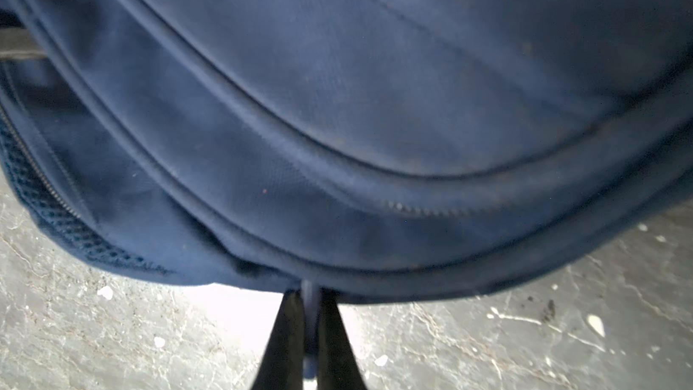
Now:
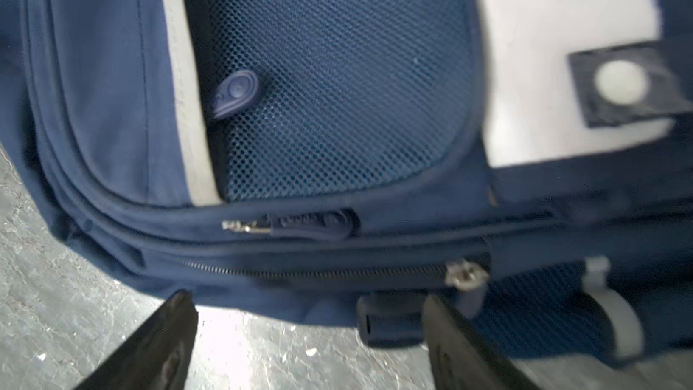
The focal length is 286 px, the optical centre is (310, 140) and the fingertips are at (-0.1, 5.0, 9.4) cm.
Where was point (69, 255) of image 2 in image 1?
[107, 332]
